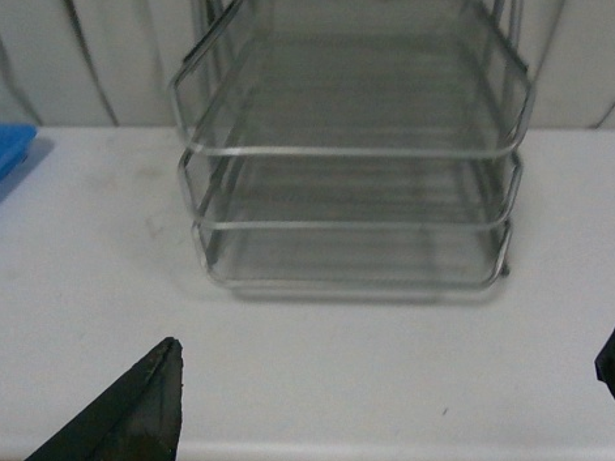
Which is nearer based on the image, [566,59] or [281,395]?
[281,395]

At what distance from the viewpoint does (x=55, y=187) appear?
63.4 cm

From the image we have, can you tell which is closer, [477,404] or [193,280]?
[477,404]

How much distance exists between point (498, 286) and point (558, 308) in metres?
0.055

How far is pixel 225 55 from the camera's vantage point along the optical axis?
0.516 m

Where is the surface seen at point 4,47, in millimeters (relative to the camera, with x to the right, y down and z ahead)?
(-383, -232, 668)

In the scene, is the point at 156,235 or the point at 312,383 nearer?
the point at 312,383

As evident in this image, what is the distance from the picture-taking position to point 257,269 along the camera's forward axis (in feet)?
1.666

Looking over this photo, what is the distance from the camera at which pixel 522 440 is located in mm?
359

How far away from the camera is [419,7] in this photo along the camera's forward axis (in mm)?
611

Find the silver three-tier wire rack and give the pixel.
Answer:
(351,140)

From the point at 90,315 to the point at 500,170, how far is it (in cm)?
38.0

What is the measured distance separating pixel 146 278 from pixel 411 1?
435 millimetres

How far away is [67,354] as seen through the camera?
17.25 inches

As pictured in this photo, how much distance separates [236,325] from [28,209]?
31.4cm

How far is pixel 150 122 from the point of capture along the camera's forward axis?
2.417ft

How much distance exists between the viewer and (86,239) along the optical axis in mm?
554

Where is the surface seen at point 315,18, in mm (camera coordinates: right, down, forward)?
(10, -259, 631)
